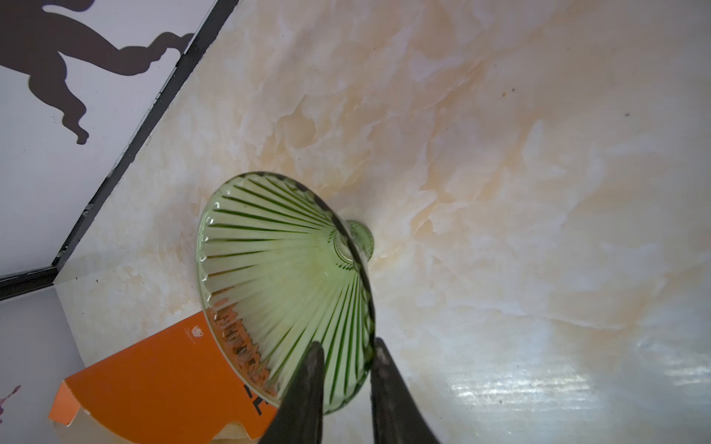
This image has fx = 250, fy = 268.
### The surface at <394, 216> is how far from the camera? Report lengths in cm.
Its depth is about 15.5 centimetres.

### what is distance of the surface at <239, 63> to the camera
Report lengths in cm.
Around 19.4 centimetres.

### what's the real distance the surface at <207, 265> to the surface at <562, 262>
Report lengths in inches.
It's about 6.7 inches.

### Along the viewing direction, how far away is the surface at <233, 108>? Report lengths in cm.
About 20.4 centimetres.

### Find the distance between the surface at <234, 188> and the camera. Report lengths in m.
Approximately 0.103 metres.

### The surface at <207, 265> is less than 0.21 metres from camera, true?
yes

